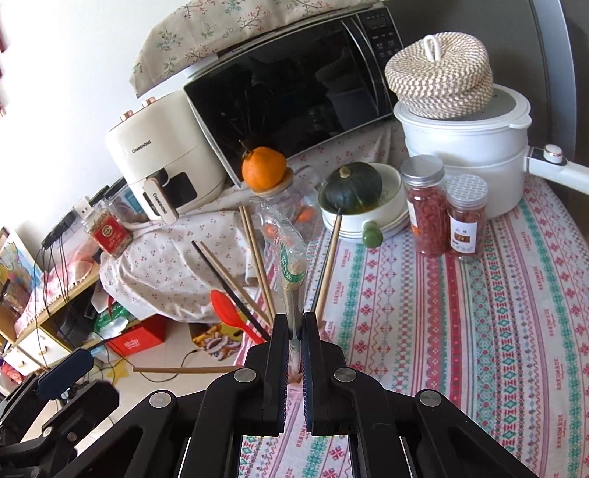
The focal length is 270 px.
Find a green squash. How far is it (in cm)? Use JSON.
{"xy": [352, 189], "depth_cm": 42.1}
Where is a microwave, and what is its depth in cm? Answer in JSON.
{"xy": [309, 82], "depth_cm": 46.3}
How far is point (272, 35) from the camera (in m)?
0.390
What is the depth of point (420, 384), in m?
0.261
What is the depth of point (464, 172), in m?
0.317
